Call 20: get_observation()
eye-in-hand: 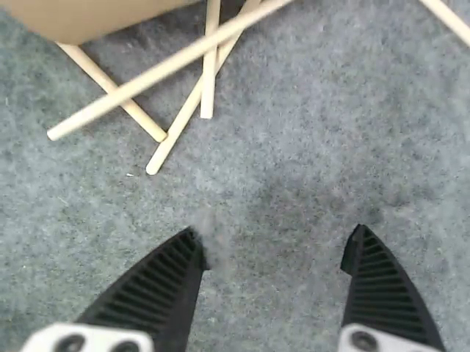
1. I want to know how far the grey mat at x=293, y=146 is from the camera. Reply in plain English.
Around 171 millimetres.
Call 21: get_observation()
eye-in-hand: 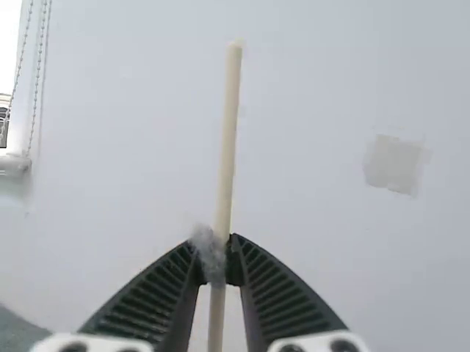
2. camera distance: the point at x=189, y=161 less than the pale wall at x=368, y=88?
no
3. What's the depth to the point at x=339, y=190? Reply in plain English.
The depth is 403 millimetres.
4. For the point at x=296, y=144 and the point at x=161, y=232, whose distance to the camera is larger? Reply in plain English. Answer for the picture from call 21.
The point at x=161, y=232.
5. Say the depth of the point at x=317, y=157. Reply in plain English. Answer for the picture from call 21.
I'd say 408 millimetres.
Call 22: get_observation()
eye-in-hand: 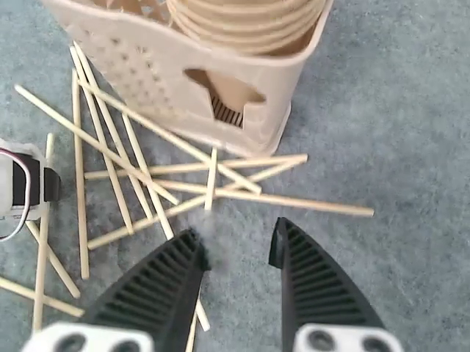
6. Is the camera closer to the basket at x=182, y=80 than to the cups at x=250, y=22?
no
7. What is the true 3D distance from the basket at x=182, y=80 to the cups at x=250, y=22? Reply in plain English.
That's roughly 68 millimetres.
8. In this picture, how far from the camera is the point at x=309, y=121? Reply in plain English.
Estimated at 304 millimetres.
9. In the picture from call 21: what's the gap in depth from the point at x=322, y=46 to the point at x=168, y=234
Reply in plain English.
About 74 millimetres.
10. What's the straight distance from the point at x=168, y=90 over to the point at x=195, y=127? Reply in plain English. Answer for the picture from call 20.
The distance is about 21 millimetres.
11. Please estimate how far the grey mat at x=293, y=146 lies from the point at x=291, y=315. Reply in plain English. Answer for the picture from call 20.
Just about 91 millimetres.
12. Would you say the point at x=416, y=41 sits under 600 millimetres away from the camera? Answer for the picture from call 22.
yes
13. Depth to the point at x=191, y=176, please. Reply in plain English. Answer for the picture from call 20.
The camera is 164 millimetres from the point at x=191, y=176.
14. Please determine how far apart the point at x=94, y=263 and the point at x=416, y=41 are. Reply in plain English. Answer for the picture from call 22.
Roughly 362 millimetres in a straight line.
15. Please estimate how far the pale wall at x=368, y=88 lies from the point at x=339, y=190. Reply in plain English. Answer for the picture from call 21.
Somewhere around 124 millimetres.
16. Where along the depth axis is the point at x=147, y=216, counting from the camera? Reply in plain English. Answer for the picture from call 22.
I'd estimate 281 millimetres.
